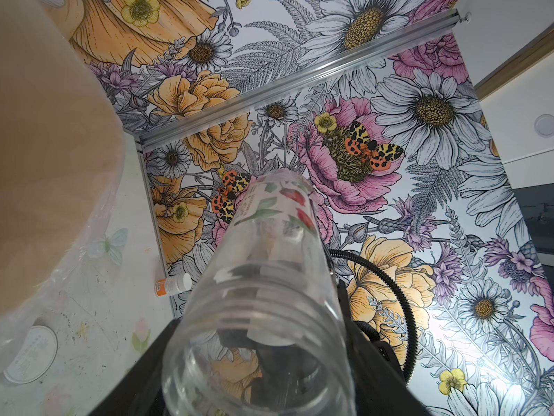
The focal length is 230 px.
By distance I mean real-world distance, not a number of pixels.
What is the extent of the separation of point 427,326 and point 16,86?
2.816 ft

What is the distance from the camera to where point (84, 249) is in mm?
148

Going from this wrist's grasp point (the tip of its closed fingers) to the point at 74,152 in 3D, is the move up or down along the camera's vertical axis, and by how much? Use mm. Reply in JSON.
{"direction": "up", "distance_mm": 94}

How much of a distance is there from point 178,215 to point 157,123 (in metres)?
0.275

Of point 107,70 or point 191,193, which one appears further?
point 191,193

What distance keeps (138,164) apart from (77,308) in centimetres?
39.0

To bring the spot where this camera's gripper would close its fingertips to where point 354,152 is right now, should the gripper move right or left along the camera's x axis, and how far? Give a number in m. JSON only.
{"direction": "right", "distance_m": 0.226}

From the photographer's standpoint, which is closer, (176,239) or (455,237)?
(455,237)

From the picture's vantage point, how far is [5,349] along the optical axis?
0.324ft

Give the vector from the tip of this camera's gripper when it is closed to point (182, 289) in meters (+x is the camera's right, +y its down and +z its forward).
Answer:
(-0.233, 0.143, 0.481)

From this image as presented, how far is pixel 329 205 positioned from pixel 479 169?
390 millimetres

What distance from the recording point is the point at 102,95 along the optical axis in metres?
0.199

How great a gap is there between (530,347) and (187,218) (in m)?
0.955

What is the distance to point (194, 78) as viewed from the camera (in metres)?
0.570

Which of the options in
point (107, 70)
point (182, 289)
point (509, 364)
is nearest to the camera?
point (107, 70)

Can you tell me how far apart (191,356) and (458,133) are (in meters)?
0.807

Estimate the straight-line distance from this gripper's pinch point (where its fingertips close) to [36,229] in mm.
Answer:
158

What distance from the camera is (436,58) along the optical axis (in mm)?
670

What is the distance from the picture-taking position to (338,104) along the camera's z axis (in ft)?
2.286

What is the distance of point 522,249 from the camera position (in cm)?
63.1

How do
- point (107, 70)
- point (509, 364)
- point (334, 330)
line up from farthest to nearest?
point (509, 364) > point (107, 70) > point (334, 330)

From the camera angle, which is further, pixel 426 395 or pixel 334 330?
pixel 426 395

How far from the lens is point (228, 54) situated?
53.8cm

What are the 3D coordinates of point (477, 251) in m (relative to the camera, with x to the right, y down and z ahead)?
(0.515, 0.104, 0.641)

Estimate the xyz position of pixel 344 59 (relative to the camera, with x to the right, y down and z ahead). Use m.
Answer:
(0.192, -0.402, 0.680)

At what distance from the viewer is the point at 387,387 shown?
0.065 meters

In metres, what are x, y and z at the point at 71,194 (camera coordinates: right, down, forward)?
(-0.152, -0.009, 0.162)
